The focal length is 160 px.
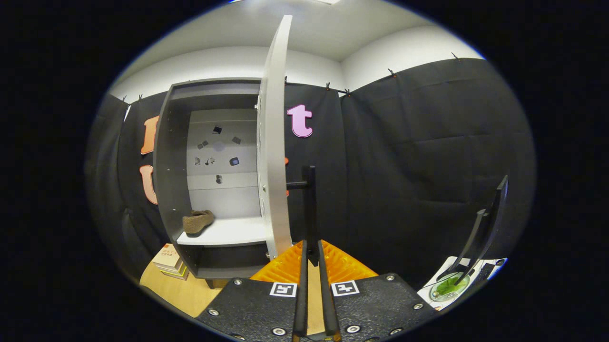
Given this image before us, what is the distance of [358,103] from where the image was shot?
1.012 meters

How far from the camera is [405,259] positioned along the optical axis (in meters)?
0.715

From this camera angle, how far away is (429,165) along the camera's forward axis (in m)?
0.647

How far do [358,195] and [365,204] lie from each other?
0.279 ft

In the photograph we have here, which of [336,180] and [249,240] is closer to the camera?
[249,240]

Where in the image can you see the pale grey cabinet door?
[274,156]

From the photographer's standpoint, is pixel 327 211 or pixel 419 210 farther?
pixel 327 211

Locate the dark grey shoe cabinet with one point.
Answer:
[169,156]

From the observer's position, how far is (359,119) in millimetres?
1014

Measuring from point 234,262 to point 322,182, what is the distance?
724 millimetres

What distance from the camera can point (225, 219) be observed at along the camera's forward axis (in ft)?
2.040

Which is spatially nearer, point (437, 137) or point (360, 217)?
point (437, 137)

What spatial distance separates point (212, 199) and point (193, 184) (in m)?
0.128

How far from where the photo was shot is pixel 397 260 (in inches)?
29.74

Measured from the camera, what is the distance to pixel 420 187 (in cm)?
69.3

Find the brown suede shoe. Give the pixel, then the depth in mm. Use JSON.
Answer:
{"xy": [197, 222], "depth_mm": 407}

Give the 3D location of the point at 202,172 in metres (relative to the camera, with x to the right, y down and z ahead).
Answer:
(-0.494, -0.027, 0.608)

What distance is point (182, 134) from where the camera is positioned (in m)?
0.484

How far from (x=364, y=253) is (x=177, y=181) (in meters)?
1.231

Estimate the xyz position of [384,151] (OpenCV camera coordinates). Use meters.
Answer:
(0.469, -0.182, 0.876)
